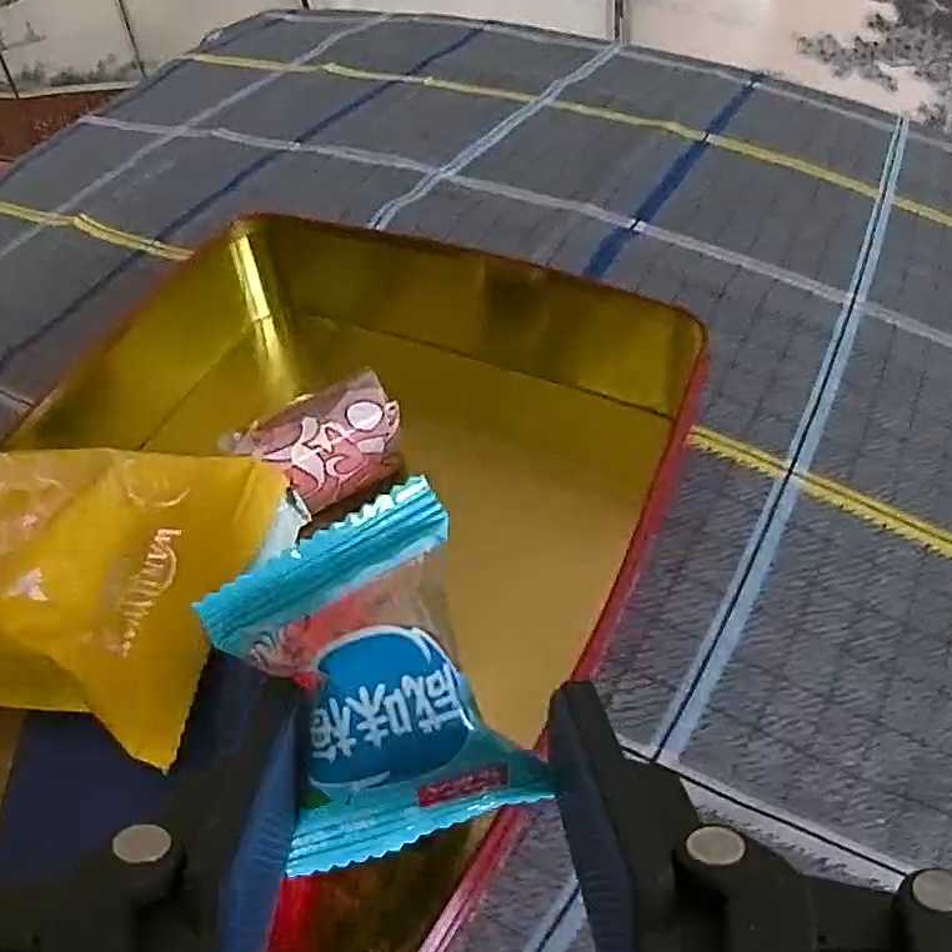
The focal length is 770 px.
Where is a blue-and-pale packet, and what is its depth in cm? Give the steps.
Position in the image: (346, 614)
Opposite edges: (317, 533), (424, 836)
Apparent span = √((424 − 317)² + (836 − 533)²) = 321 px
True span ≈ 4.9 cm
Distance from the camera = focal length × true span / apparent span = 770 × 4.9 / 321 = 11.8 cm
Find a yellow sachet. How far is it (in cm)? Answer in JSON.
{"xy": [48, 580], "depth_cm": 13.7}
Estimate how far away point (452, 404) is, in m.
0.260
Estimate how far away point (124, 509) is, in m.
0.152
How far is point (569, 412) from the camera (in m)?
0.252
